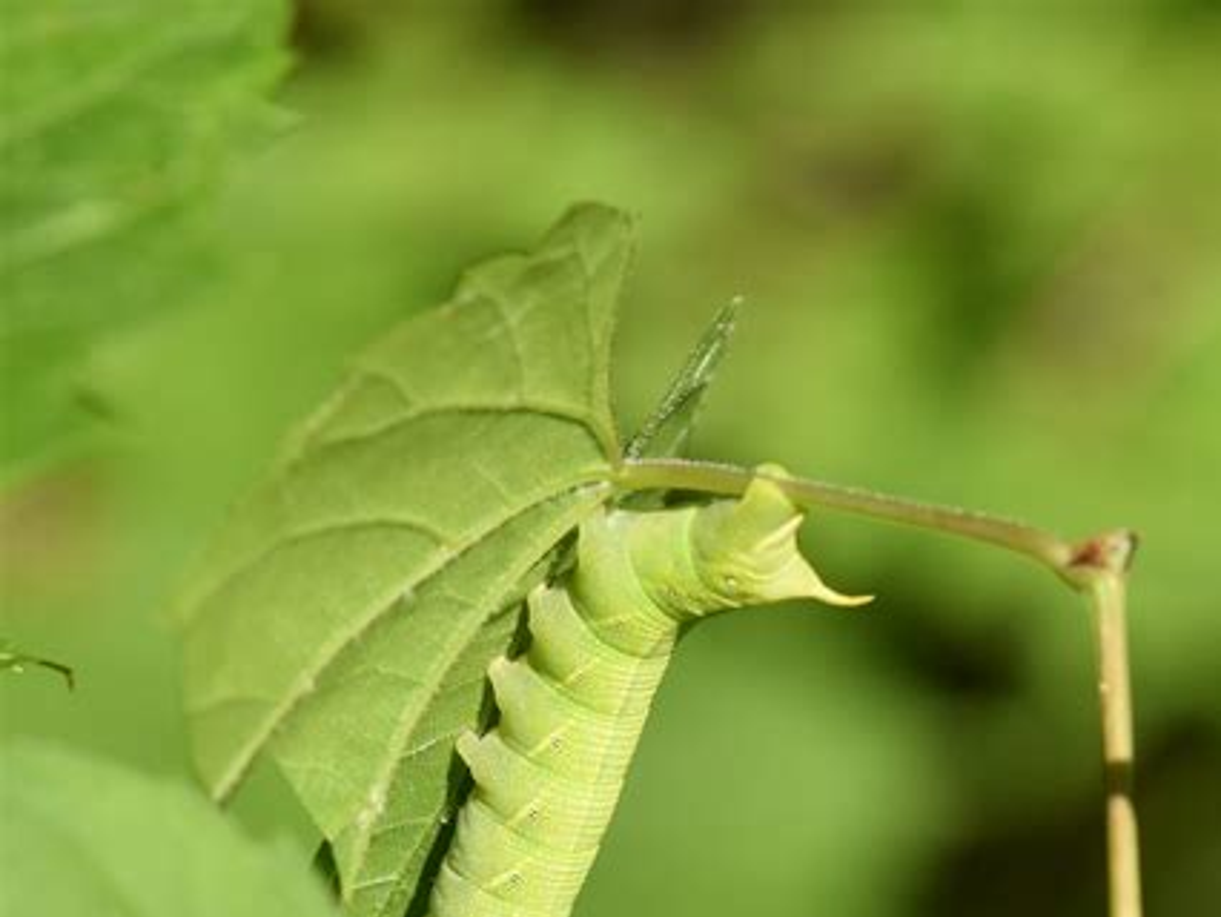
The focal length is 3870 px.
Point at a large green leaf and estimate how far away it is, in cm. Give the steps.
Pixel: (411, 557)
Edges: (302, 798), (583, 207)
Size in the image = √((583 - 302)² + (798 - 207)²) = 654 px
Actual size ≈ 5.4 cm
Depth = focal length × actual size / size in the image = 3870 × 5.4 / 654 = 32.0 cm
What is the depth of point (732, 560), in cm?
33.6
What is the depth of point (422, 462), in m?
0.317
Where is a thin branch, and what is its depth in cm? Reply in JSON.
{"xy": [1110, 649], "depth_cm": 30.4}
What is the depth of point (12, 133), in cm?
30.2
